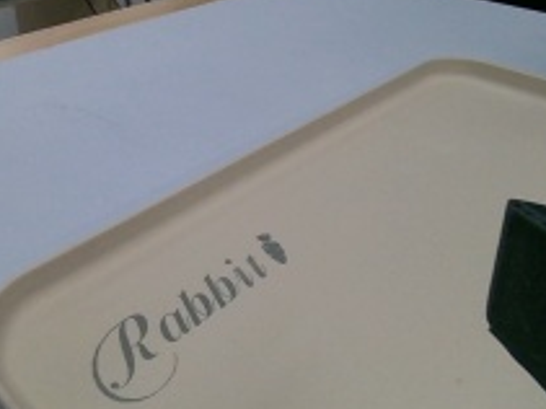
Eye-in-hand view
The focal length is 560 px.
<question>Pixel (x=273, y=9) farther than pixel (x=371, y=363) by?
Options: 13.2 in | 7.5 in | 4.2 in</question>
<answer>13.2 in</answer>
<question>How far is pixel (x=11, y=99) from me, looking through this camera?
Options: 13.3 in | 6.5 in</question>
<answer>13.3 in</answer>
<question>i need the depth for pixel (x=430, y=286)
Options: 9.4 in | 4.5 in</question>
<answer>9.4 in</answer>
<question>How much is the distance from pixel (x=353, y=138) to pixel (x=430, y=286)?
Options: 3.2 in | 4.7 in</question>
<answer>4.7 in</answer>
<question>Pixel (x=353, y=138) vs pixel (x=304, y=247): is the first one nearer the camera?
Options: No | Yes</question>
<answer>No</answer>
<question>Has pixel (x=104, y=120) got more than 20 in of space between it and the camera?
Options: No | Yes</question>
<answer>No</answer>
